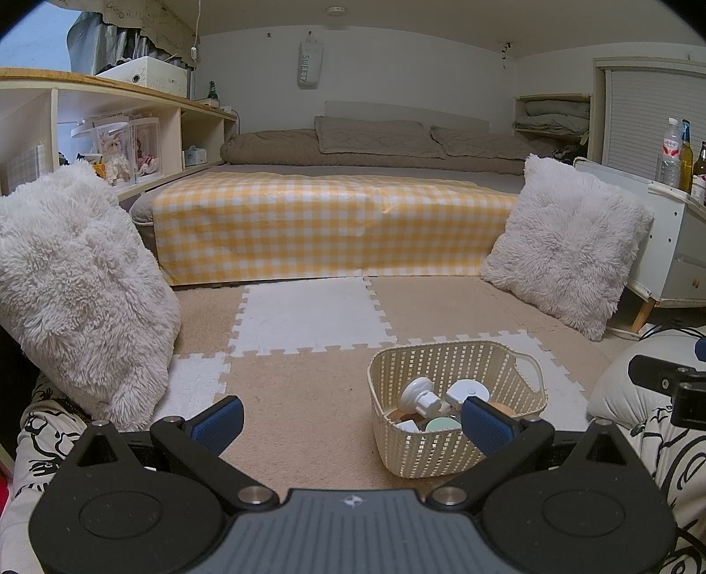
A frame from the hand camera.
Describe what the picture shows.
A robot gripper faces a basket of small items on a foam-tiled floor, with fluffy pillows on either side and a low bed behind.
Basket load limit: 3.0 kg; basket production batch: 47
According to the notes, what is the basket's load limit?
3.0 kg
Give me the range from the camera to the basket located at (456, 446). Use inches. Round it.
12 in
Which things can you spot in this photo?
There are fluffy pillows, a plastic basket, a checked cloth, a bed, shelves, bottles and a black gripper.
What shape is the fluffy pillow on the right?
Roughly square
